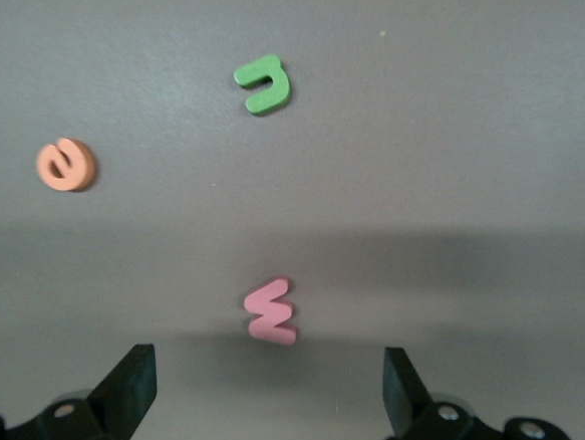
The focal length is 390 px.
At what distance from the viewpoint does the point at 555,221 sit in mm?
198

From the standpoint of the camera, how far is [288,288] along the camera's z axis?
0.21 meters

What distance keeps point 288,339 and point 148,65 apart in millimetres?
160

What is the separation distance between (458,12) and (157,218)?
0.18m

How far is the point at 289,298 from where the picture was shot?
210 millimetres

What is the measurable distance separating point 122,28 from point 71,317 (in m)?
0.16

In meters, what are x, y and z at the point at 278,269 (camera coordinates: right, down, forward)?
(-0.007, 0.026, 0.208)

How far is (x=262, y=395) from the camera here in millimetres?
217

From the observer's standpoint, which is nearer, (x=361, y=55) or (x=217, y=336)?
(x=361, y=55)

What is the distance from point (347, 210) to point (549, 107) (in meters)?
0.11

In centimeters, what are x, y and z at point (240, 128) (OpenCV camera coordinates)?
(-2.7, -4.7, 20.0)

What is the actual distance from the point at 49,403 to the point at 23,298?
0.206 feet

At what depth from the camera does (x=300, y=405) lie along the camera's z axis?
217 mm

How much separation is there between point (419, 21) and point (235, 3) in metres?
0.09

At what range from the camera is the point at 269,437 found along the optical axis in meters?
0.22

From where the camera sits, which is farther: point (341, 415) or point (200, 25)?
point (341, 415)

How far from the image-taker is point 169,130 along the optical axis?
0.20 m

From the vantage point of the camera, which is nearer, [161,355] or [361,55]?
[361,55]

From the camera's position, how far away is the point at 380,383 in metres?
0.21

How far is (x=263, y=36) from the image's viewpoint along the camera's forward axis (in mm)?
194

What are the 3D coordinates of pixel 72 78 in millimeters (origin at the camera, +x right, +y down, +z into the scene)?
(-114, -73, 201)
